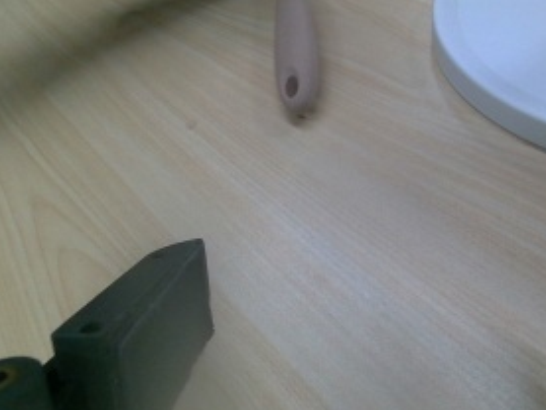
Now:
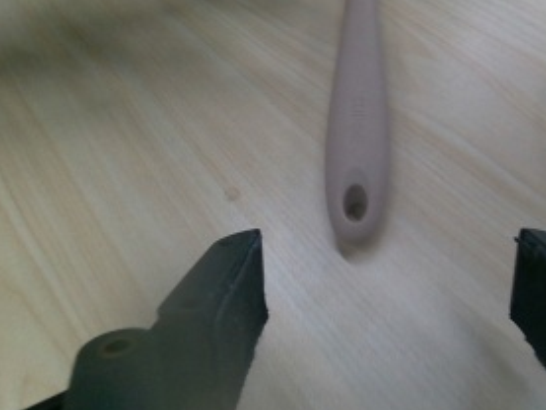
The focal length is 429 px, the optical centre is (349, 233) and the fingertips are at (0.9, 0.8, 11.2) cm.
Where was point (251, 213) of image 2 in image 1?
[204, 133]
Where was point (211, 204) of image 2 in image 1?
[177, 132]
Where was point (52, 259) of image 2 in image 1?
[72, 184]
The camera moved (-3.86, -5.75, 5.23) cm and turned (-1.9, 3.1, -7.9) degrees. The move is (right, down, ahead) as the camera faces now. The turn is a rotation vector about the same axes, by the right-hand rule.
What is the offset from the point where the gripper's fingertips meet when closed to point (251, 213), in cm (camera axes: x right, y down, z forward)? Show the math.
Same point in image 1: (204, 133)
Lens distortion: small
Corrected for the turn = (204, 133) rotated by (1.9, -3.1, 7.9) degrees = (193, 95)
Shift in y = 95 - 213 = -118 px
Pixels from centre = 95 - 233 = -138 px
Depth = (focal length × move down - pixels from centre × move ahead) / shift = (429 × (-5.75) - (-138) × 5.23) / (-118) = (-2466.75 - (-721.74)) / (-118) = -1745.01 / (-118) = 14.8 cm
Right of the camera = (x - centre x) × depth / focal length = (251 - 349) × 14.8 / 429 = -3.4 cm
Down from the camera = (y - centre y) × depth / focal length = (213 - 233) × 14.8 / 429 = -0.7 cm
Offset = (right, down, depth) - fingertips = (-3.4, -0.7, 14.8) - (0.9, 0.8, 11.2) = (-4.3, -1.5, 3.6) cm
Between the fingers? no
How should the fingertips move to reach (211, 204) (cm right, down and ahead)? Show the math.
Same point in image 1: (177, 132)
Lens distortion: small
Corrected for the turn = (177, 132) rotated by (1.9, -3.1, 7.9) degrees = (165, 89)
Shift in y = 89 - 204 = -115 px
Pixels from centre = 89 - 233 = -144 px
Depth = (focal length × move down - pixels from centre × move ahead) / shift = (429 × (-5.75) - (-144) × 5.23) / (-115) = (-2466.75 - (-753.12)) / (-115) = -1713.63 / (-115) = 14.9 cm
Right of the camera = (x - centre x) × depth / focal length = (211 - 349) × 14.9 / 429 = -4.8 cm
Down from the camera = (y - centre y) × depth / focal length = (204 - 233) × 14.9 / 429 = -1.0 cm
Offset = (right, down, depth) - fingertips = (-4.8, -1.0, 14.9) - (0.9, 0.8, 11.2) = (-5.7, -1.8, 3.7) cm
Between the fingers? no
